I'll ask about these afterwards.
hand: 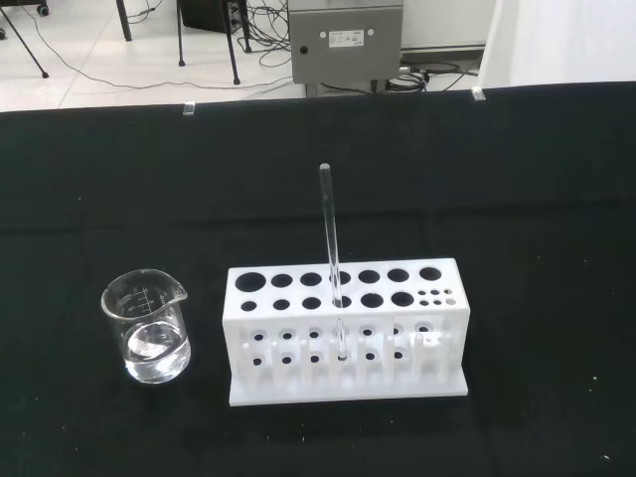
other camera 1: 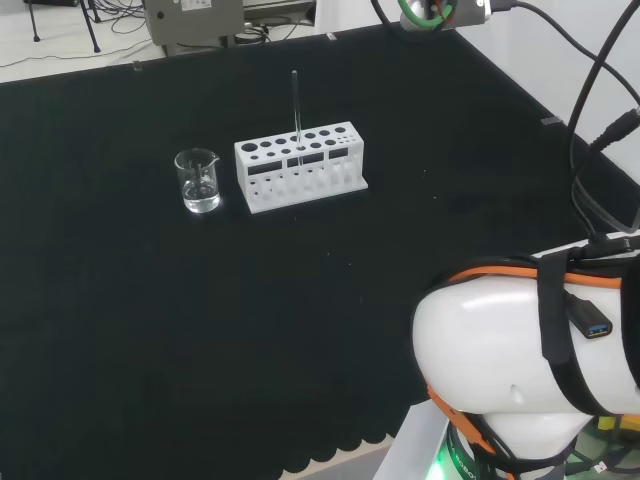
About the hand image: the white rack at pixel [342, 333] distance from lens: 585 mm
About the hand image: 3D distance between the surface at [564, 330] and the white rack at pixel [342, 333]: 247 mm
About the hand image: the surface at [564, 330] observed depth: 649 mm
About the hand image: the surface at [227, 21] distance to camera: 3078 mm
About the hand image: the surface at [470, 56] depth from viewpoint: 2988 mm
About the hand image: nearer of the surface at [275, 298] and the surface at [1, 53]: The surface at [275, 298]
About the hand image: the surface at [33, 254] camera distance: 771 mm
